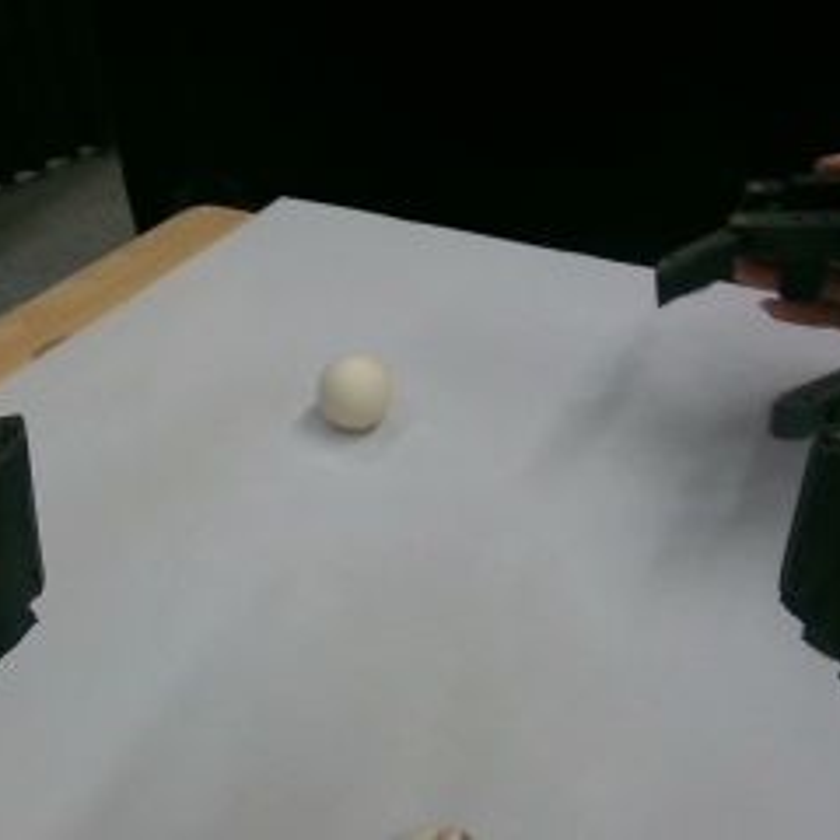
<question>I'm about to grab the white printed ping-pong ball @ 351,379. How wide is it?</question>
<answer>~3.7 cm</answer>
